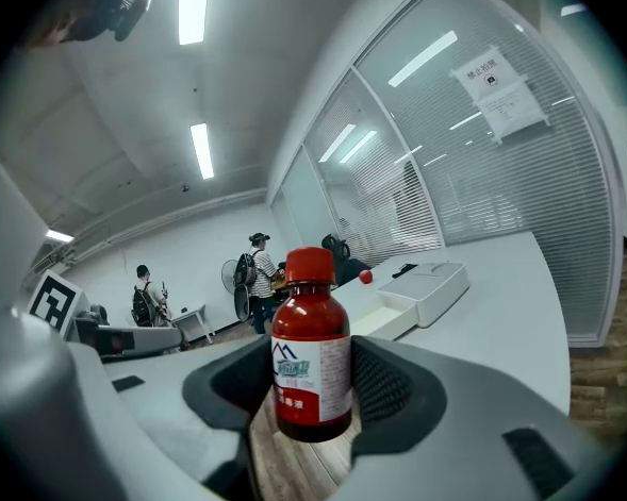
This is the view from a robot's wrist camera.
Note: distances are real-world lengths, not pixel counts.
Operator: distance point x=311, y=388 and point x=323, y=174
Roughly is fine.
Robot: Roughly 190 centimeters.
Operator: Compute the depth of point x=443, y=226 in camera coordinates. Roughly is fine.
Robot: Roughly 87 centimeters.
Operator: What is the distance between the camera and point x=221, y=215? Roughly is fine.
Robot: Roughly 309 centimeters.
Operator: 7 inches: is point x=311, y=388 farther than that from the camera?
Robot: Nope.
